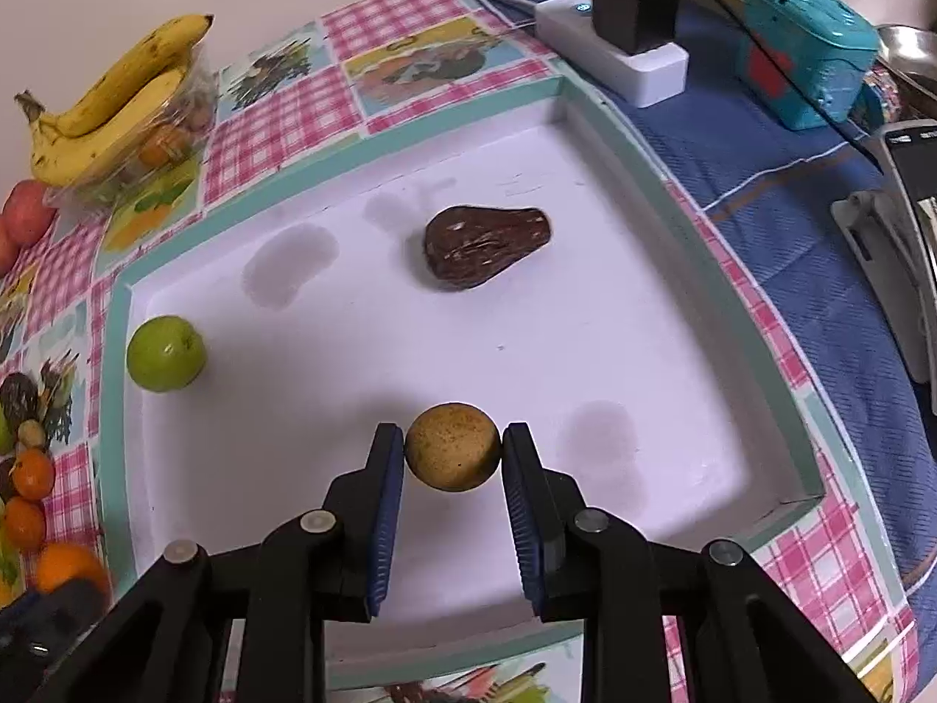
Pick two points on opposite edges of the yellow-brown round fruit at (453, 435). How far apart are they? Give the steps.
Actual size ~ 2.4 cm
Edge pixels: (453, 403), (453, 491)
Apparent size = 491 - 403 = 88 px
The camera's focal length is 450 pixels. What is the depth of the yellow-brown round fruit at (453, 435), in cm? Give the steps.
Depth = focal length * actual size / apparent size = 450 * 2.4 / 88 = 12.3 cm
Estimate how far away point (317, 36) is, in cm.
36.1
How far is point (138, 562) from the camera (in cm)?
16.0
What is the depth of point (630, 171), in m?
0.187
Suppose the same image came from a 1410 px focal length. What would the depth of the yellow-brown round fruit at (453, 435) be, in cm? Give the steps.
Depth = focal length * actual size / apparent size = 1410 * 2.4 / 88 = 38.5 cm
